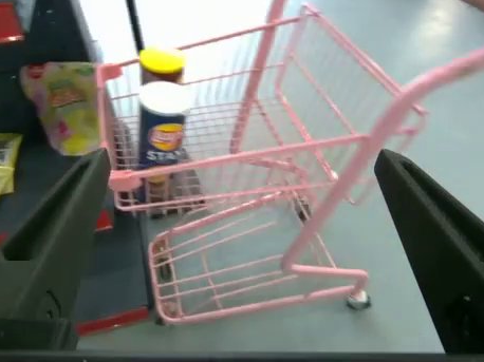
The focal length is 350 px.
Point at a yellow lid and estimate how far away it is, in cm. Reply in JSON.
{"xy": [163, 60], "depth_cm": 52.1}
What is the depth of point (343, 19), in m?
2.521
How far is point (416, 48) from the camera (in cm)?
225.4
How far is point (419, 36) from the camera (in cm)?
235.1
